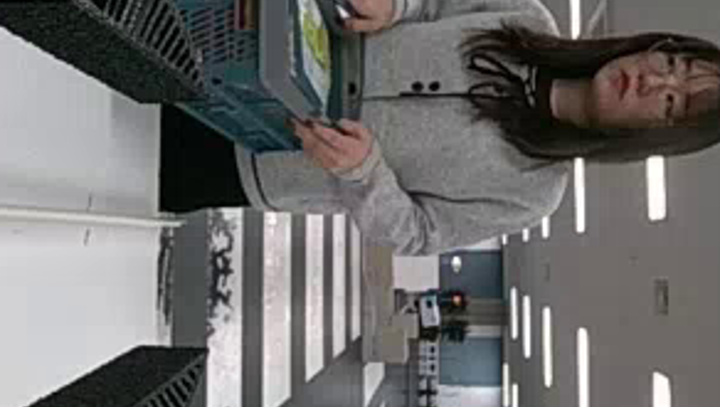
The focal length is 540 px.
Would you say pixel (240, 294) sits under 5 ft away from the camera? Answer yes or no.
No
Give me the depth of pixel (1, 297).
Around 1.6 ft
How far from the camera would you say pixel (684, 336) is?
Around 11.2 ft
Which is closer to the camera if you compare pixel (287, 324) and pixel (558, 297)?
Pixel (287, 324)
Of pixel (11, 289) and pixel (644, 272), which sits deeper in the scene?
Pixel (644, 272)
